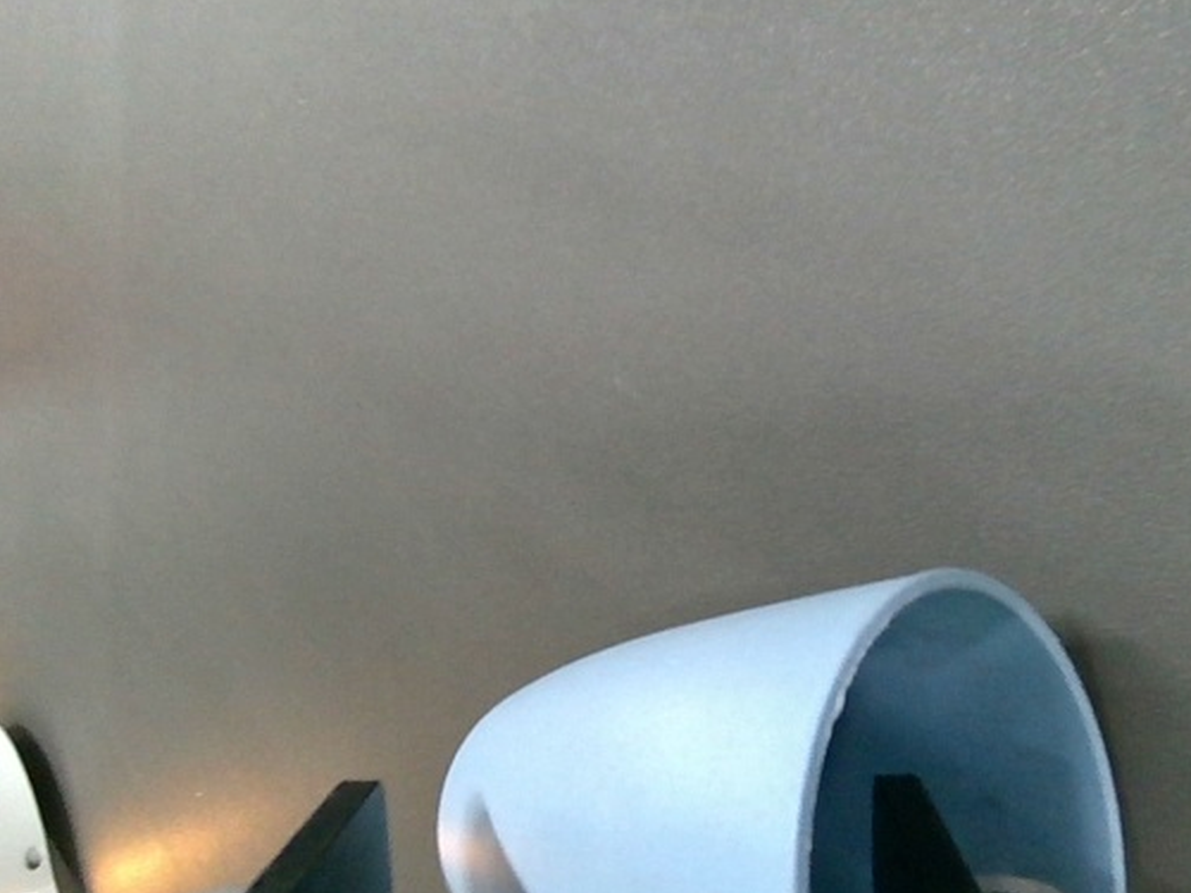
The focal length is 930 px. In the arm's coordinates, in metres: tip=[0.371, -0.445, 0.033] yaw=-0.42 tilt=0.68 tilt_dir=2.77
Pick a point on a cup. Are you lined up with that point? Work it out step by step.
Cup: at (684, 832)
Where the gripper would land if it went straight down: (633, 845)
Error right in the picture ≈ 0.041 m
Error up in the picture ≈ 0.029 m
Picture right, in the arm's axes = (cos(yaw), sin(yaw)) = (cos(-0.42), sin(-0.42)) = (0.913, -0.408)
Picture up, in the arm's axes = (-sin(yaw), cos(yaw)) = (0.408, 0.913)
Move = error right × picture right + error up × picture up = 0.041 × (0.913, -0.408) + 0.029 × (0.408, 0.913) = (0.049, 0.010) m
New position = tip + move = (0.371, -0.445) + (0.049, 0.010) = (0.420, -0.435) m
Distance to move = √(0.049² + 0.010²) = 0.050 m
Lined up (within 0.02 m)? 0.050 ≥ 0.02, so no
